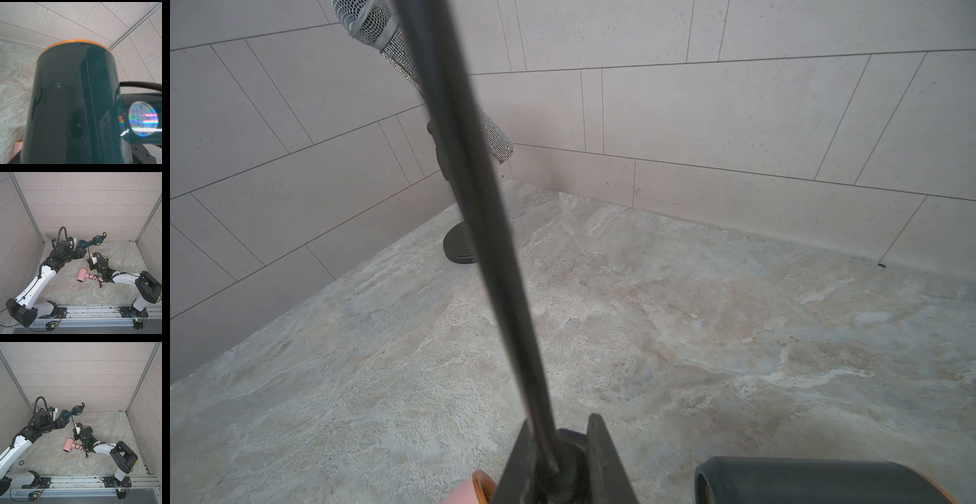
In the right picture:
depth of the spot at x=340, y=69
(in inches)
Roughly 19.3 inches.
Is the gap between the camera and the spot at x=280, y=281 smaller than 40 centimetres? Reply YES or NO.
NO.
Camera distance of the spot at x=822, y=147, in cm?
Roughly 33.7 centimetres.
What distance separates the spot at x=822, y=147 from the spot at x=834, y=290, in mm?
Roughly 159 millimetres.
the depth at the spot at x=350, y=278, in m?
Roughly 0.487 metres.
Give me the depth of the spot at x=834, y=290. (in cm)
Roughly 32.2 centimetres.
